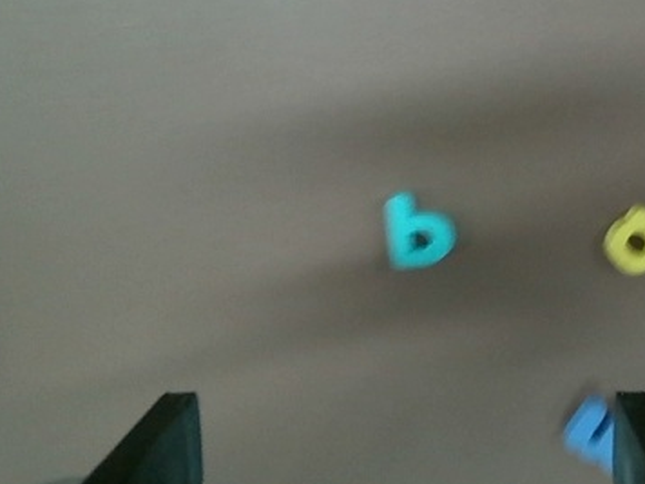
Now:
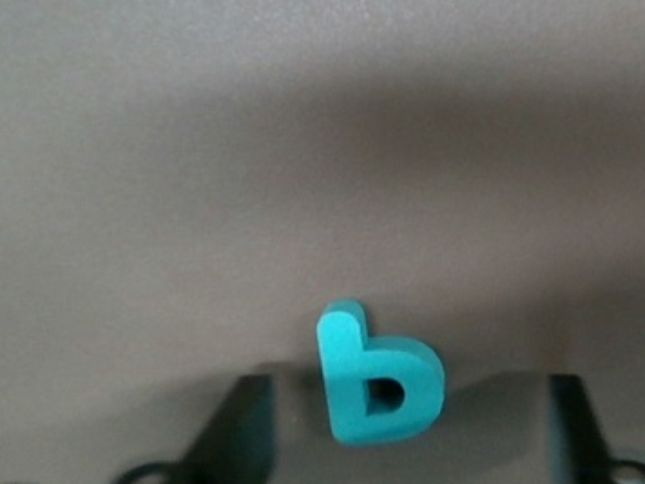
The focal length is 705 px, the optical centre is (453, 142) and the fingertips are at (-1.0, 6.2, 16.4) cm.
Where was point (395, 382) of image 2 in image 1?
[427, 234]
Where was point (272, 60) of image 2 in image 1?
[356, 87]
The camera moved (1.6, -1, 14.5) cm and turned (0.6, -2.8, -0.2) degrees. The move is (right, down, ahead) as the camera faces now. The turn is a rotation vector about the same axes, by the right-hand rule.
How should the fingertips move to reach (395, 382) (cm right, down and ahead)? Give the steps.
In image 1: (427, 234)
Lens distortion: small
Corrected for the turn = (427, 234) rotated by (-0.6, 2.8, 0.2) degrees = (461, 241)
Disparity in y = 241 − 382 = -141 px
Pixels from centre = 241 − 142 = 99 px
Depth = (focal length × move down − pixels from centre × move ahead) / disparity = (705 × (-1) − 99 × 14.5) / (-141) = (-705 − 1435.5) / (-141) = -2140.5 / (-141) = 15.2 cm
Right of the camera = (x − centre x) × depth / focal length = (395 − 453) × 15.2 / 705 = -1.3 cm
Down from the camera = (y − centre y) × depth / focal length = (382 − 142) × 15.2 / 705 = 5.2 cm
Offset = (right, down, depth) − fingertips = (-1.3, 5.2, 15.2) − (-1.0, 6.2, 16.4) = (-0.3, -1.0, -1.2) cm
Would the fingertips close on that exact spot? maybe
